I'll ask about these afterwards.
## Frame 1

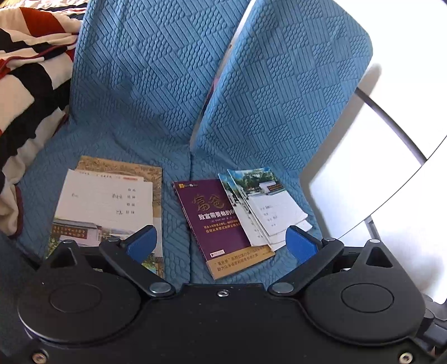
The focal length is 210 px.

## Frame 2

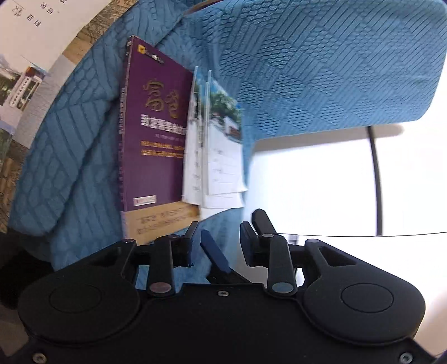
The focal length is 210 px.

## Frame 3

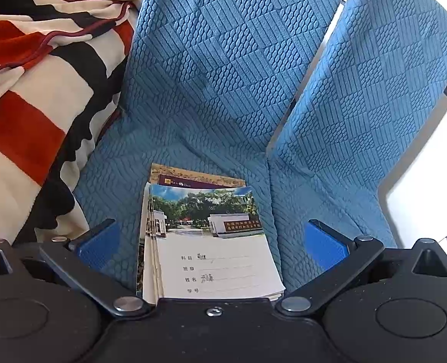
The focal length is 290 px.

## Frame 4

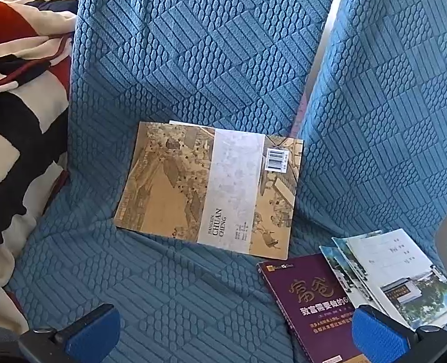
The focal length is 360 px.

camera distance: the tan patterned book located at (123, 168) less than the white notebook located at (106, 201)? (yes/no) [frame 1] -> No
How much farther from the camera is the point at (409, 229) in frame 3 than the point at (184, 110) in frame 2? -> 445 millimeters
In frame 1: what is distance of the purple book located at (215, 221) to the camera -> 407 millimeters
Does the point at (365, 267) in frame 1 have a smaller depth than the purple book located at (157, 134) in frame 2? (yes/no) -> Yes
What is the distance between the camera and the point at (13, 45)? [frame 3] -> 289 millimeters
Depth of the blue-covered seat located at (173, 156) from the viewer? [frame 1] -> 503 millimeters
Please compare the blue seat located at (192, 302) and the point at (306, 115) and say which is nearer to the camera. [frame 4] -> The blue seat located at (192, 302)
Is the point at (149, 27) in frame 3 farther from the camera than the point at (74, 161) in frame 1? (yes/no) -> Yes
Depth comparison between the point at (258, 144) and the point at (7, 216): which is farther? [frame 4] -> The point at (258, 144)
